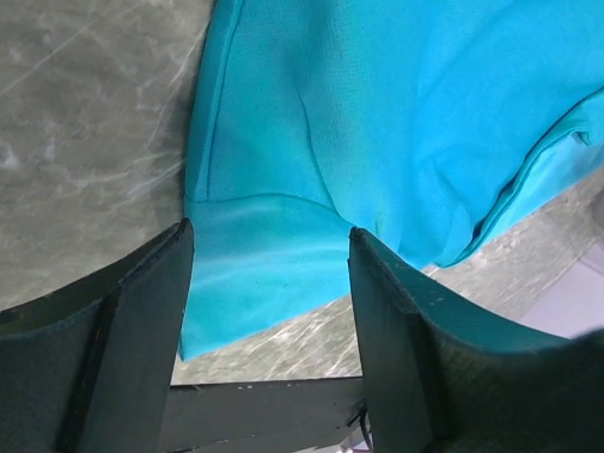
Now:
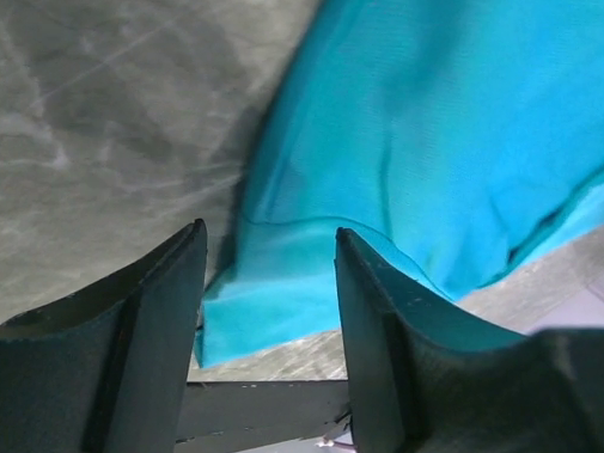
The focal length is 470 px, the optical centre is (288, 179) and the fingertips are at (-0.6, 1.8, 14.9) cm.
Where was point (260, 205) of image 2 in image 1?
[199, 184]
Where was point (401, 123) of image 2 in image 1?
[310, 96]
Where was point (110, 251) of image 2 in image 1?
[73, 247]
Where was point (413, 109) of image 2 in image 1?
[315, 80]
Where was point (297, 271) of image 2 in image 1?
[250, 249]
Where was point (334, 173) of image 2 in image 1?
[265, 151]
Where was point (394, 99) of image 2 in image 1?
[299, 75]
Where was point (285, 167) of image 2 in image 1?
[213, 147]
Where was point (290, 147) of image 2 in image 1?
[213, 127]
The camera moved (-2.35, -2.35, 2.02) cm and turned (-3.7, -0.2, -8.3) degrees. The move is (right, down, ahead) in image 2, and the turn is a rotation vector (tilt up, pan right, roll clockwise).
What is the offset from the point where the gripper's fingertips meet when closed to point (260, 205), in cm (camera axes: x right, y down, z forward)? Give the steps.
Match in image 1: (199, 184)
Lens distortion: small
Without the rotation = (199, 184) rotated by (3.7, 0.2, 8.3) degrees = (203, 141)
Parallax in y = 141 - 205 = -64 px
Pixels from centre = 141 - 179 = -38 px
Depth = (focal length * move down - pixels from centre * move ahead) / parallax = (470 * (-2.35) - (-38) * 2.02) / (-64) = (-1104.5 - (-76.76)) / (-64) = -1027.74 / (-64) = 16.1 cm
Right of the camera = (x - centre x) * depth / focal length = (260 - 288) * 16.1 / 470 = -1.0 cm
Down from the camera = (y - centre y) * depth / focal length = (205 - 179) * 16.1 / 470 = 0.9 cm
Offset = (right, down, depth) - fingertips = (-1.0, 0.9, 16.1) - (-0.6, 1.8, 14.9) = (-0.4, -0.9, 1.2) cm
Is that point where the fingertips would close? maybe
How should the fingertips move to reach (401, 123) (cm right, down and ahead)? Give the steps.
Match in image 1: (310, 96)
Lens distortion: small
Without the rotation = (310, 96) rotated by (3.7, 0.2, 8.3) degrees = (326, 69)
Parallax in x = 326 - 401 = -75 px
Pixels from centre = 326 - 288 = 38 px
Depth = (focal length * move right - pixels from centre * move ahead) / parallax = (470 * (-2.35) - 38 * 2.02) / (-75) = (-1104.5 - 76.76) / (-75) = -1181.26 / (-75) = 15.8 cm
Right of the camera = (x - centre x) * depth / focal length = (401 - 288) * 15.8 / 470 = 3.8 cm
Down from the camera = (y - centre y) * depth / focal length = (123 - 179) * 15.8 / 470 = -1.9 cm
Offset = (right, down, depth) - fingertips = (3.8, -1.9, 15.8) - (-0.6, 1.8, 14.9) = (4.4, -3.7, 0.9) cm
Is that point where the fingertips would close? no
